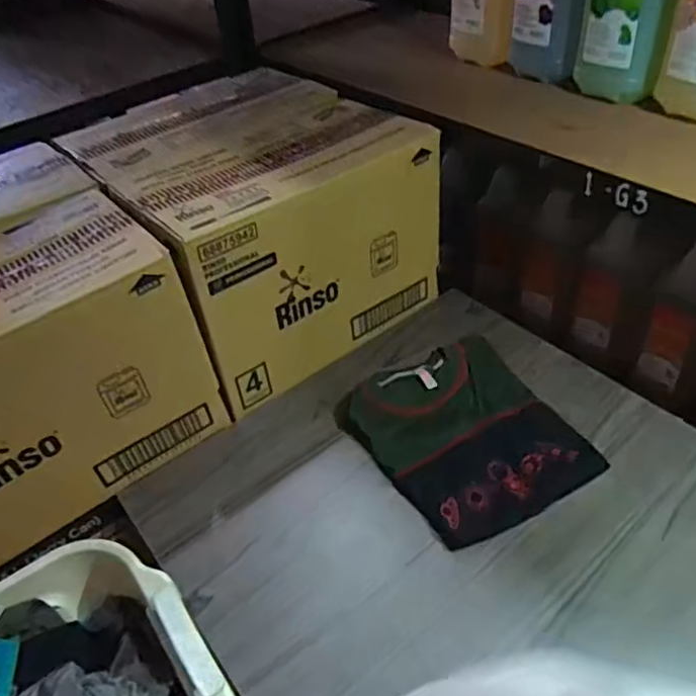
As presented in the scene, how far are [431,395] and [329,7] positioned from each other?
849 mm

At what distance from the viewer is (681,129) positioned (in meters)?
0.76

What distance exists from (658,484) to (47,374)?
2.255ft

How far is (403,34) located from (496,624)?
0.98 m

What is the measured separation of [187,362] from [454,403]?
0.34 m

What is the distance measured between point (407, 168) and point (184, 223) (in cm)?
29.7

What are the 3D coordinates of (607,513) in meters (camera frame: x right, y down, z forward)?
(0.292, 0.186, 0.682)

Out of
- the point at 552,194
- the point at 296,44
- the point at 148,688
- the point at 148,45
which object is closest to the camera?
the point at 148,688

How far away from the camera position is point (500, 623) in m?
0.61

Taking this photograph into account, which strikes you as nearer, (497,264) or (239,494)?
(239,494)

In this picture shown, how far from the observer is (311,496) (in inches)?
29.23

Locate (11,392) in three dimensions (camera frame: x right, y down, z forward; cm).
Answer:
(-34.0, 4.4, 61.3)

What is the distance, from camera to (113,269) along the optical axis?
63.8 centimetres

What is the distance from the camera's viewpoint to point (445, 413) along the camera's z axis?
2.588 ft

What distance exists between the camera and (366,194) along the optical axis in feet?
2.52

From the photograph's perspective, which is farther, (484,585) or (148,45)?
(148,45)

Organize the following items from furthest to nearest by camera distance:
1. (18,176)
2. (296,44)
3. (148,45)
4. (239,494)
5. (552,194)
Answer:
(148,45), (296,44), (552,194), (18,176), (239,494)

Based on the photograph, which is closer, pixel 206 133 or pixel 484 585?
pixel 484 585

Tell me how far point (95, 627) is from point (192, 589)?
160 mm

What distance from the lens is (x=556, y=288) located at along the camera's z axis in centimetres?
111.2

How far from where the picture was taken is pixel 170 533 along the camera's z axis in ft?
2.35

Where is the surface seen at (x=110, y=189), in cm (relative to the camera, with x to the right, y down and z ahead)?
(-29.4, -19.6, 75.4)

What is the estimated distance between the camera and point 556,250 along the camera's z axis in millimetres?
1067
